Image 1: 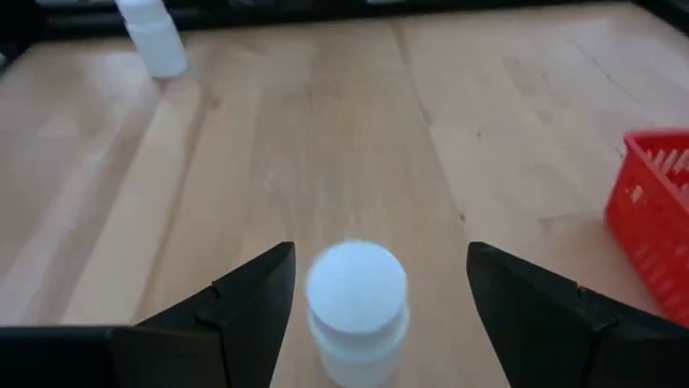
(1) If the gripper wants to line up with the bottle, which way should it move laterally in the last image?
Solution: Left
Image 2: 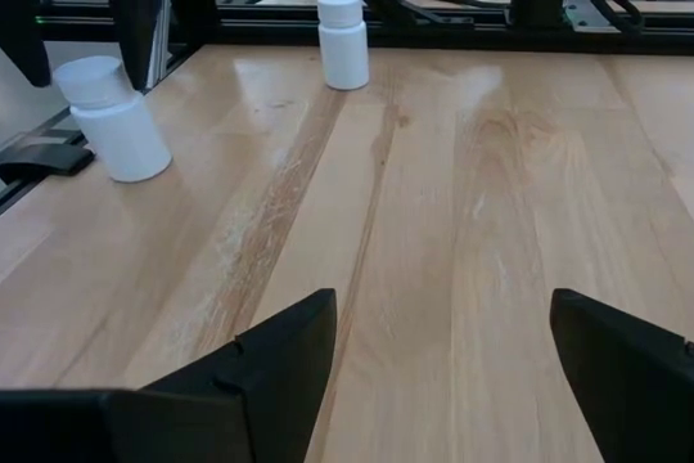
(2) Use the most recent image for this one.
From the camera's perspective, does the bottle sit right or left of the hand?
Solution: Left
